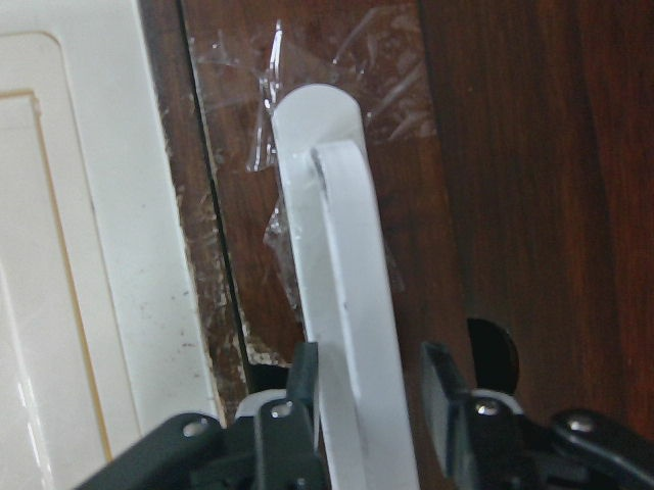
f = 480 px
If you measured straight from the point at (394, 41) to the point at (355, 240) with a ruler, what would you get, in cm?
Answer: 7.8
how about the point at (161, 470), is it farther than 20 cm from the camera
Answer: No.
What is the depth value of the point at (479, 160), in cm?
Answer: 17.4
What is the distance between the camera and the point at (319, 110), in cm?
Answer: 15.5
What's the camera depth reading for the point at (618, 123), in cm?
Answer: 18.0
Can you tell how far the point at (355, 240) is from the camera, in cm?
Answer: 12.7
